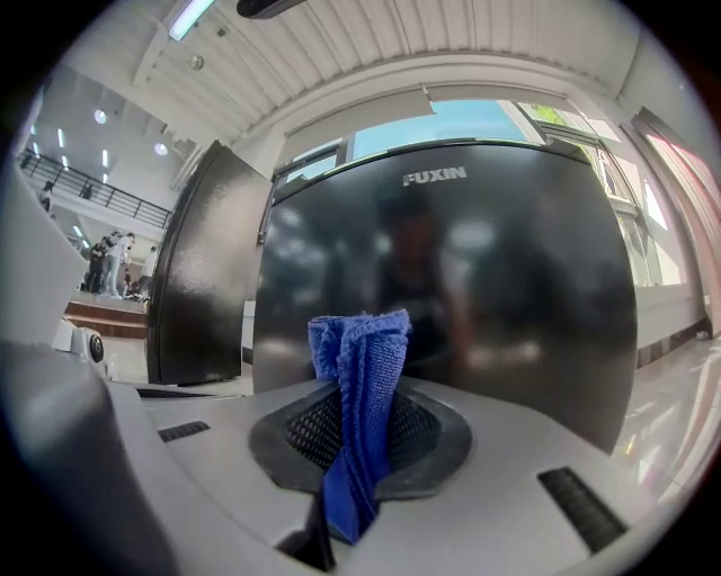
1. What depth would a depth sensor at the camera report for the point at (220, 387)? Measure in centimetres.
About 51.6 centimeters.
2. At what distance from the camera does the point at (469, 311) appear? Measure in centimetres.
About 10.0 centimeters.
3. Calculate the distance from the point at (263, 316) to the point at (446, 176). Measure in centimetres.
About 22.7 centimeters.
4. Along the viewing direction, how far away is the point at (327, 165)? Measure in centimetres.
About 139.5 centimeters.
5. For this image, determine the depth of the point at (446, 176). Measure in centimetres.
About 11.6 centimeters.
